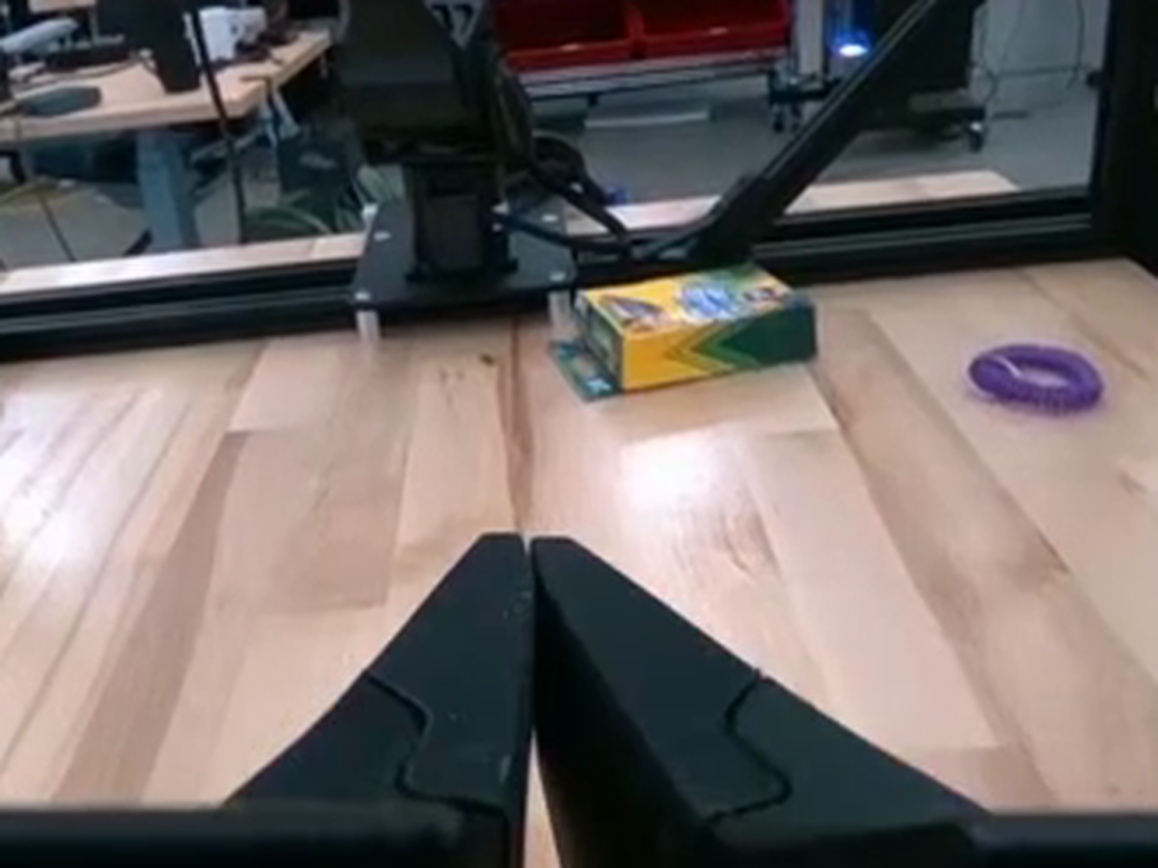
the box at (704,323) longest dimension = 123 mm
